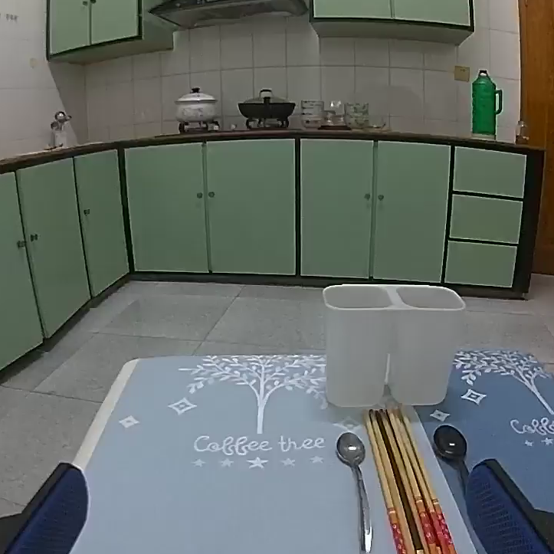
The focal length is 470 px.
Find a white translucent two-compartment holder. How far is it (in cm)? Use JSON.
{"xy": [389, 336], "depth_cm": 48.3}
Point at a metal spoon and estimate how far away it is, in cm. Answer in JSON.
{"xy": [351, 450], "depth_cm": 44.3}
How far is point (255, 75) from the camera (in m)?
2.468
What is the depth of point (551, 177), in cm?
236.9
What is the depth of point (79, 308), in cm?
201.6
